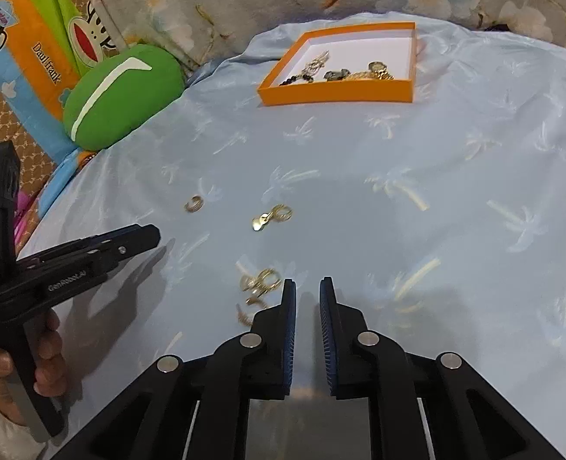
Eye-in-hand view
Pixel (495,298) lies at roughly 11 cm from the camera.
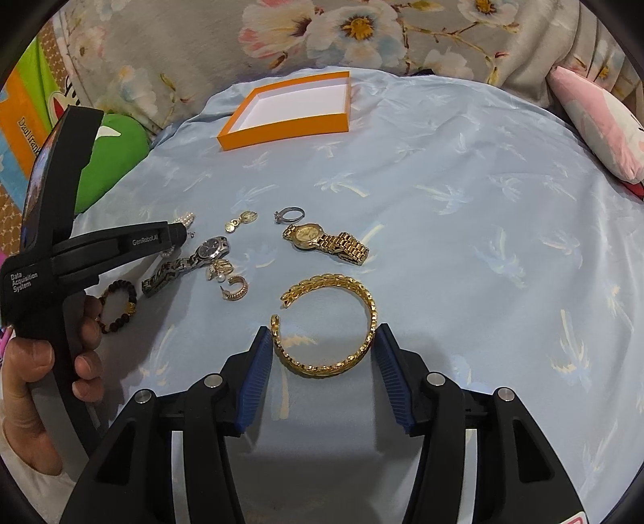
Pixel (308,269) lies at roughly 16 cm from the camera.
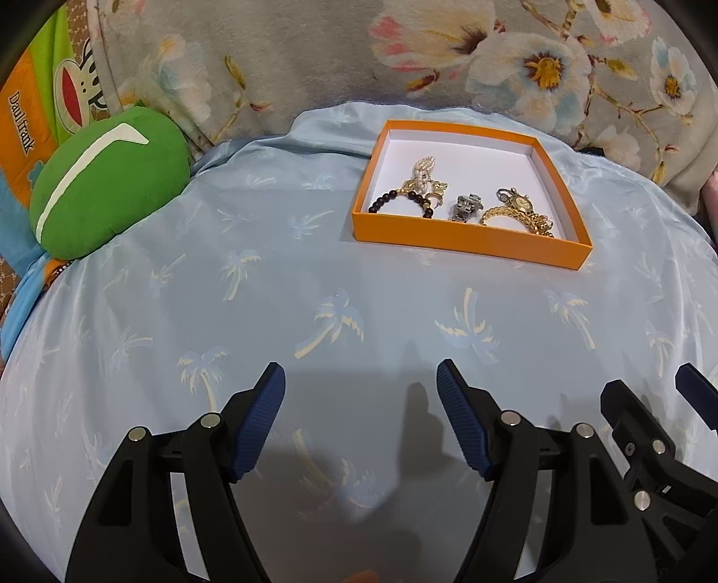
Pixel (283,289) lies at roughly 19 cm from the camera.
